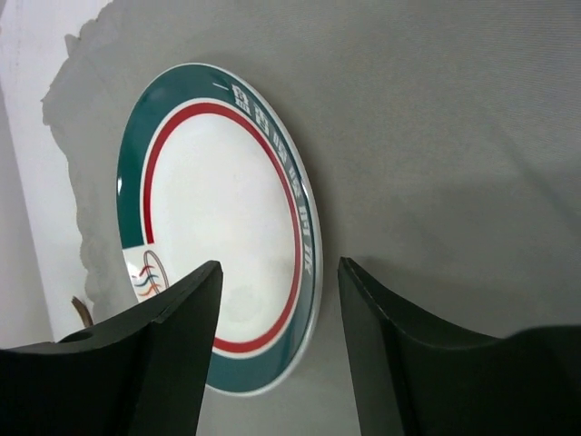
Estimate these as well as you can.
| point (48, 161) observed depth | 477 millimeters |
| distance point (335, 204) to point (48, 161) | 469 millimeters |
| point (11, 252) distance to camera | 623 millimeters |
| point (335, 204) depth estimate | 172 millimeters |
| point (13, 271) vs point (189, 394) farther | point (13, 271) |
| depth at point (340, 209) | 170 millimeters |
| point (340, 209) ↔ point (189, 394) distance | 102 millimeters |
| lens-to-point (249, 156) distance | 200 millimeters |
